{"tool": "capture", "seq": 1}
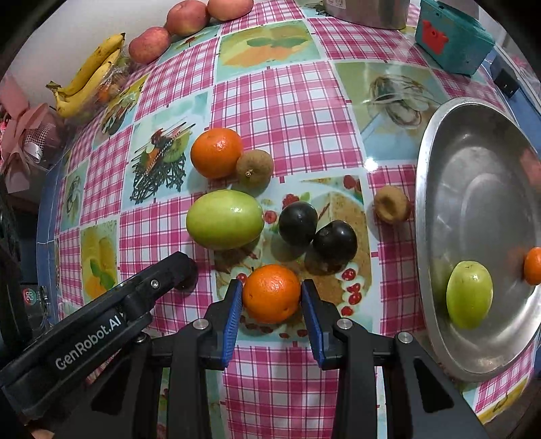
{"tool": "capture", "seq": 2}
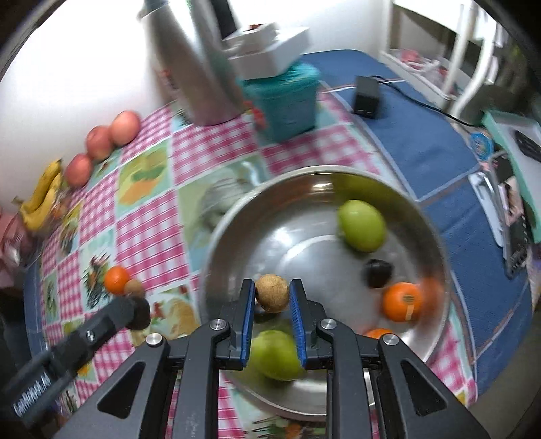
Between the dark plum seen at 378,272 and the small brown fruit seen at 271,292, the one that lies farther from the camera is the dark plum.
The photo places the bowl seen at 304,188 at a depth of 20 centimeters.
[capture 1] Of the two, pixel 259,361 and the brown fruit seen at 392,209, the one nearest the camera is the brown fruit seen at 392,209.
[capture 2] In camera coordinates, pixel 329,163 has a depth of 22 centimeters.
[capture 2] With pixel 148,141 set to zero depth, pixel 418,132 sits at -8 centimeters.
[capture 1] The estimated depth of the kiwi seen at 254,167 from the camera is 13 centimeters.
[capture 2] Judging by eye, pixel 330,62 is 31 centimeters from the camera.
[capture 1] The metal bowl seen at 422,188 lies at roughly 9 centimeters from the camera.
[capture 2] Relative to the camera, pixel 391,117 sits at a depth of 23 centimeters.
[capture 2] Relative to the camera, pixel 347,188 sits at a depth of 19 centimeters.
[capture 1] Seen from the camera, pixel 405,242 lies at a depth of 12 centimeters.
